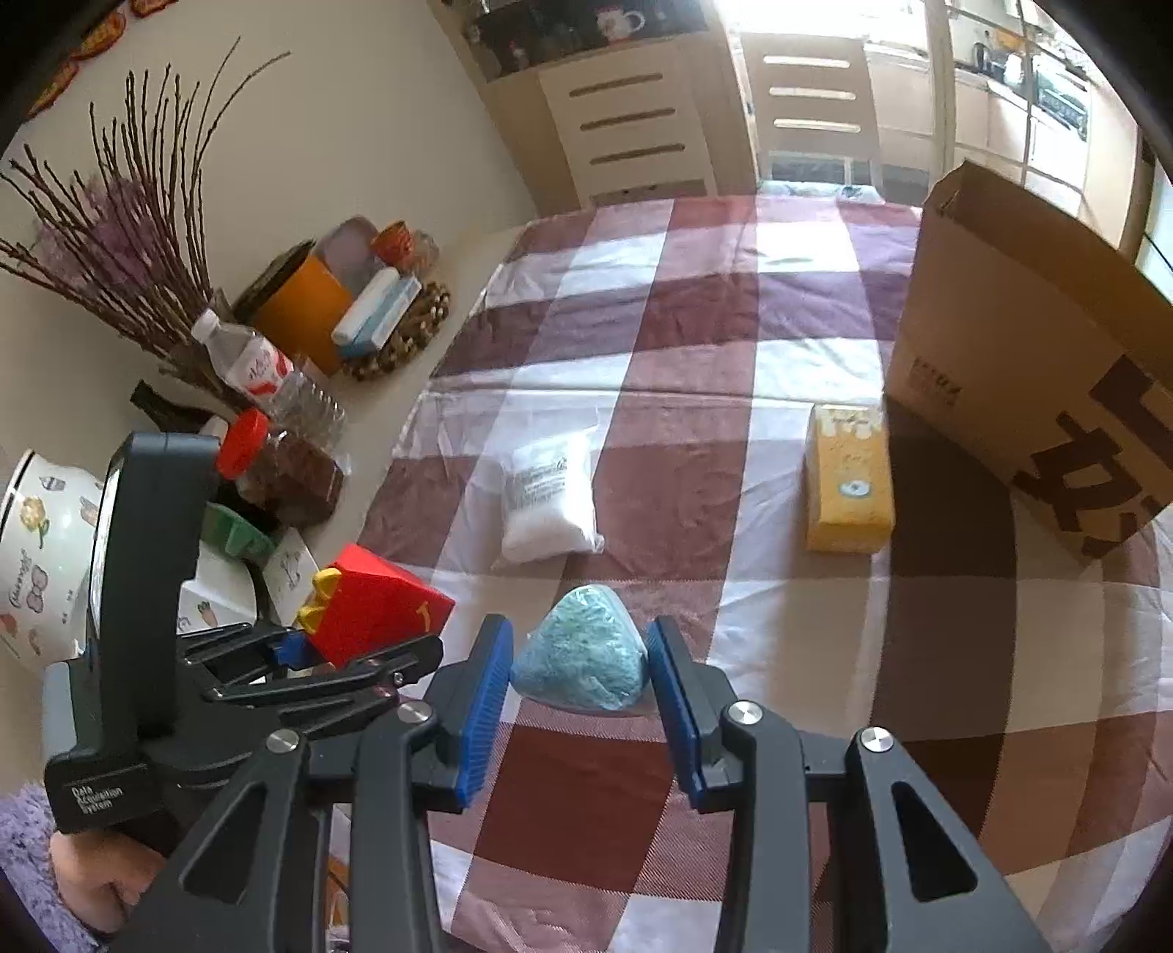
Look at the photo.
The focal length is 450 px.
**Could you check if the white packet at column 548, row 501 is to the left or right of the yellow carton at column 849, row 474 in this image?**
left

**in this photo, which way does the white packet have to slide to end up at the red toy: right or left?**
left

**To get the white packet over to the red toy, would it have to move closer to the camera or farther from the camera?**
closer

